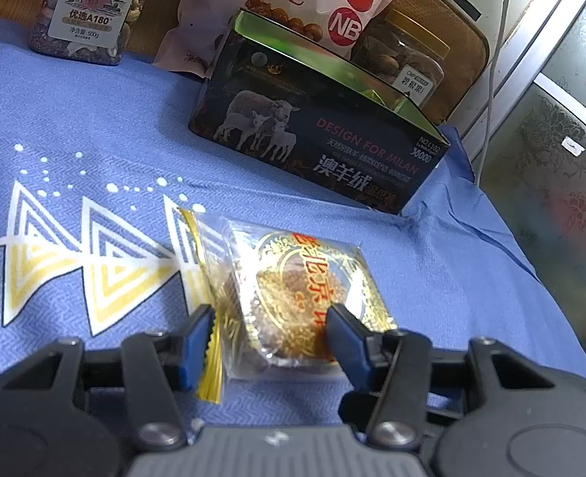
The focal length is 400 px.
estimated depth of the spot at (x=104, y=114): 0.237 meters
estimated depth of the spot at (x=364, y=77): 0.395 meters
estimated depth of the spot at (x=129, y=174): 0.200 meters
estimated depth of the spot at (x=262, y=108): 0.279 meters
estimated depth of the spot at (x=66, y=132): 0.197 meters
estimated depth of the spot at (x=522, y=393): 0.066 meters
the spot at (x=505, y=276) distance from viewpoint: 0.394 meters
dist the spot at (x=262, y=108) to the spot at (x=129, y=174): 0.119 meters
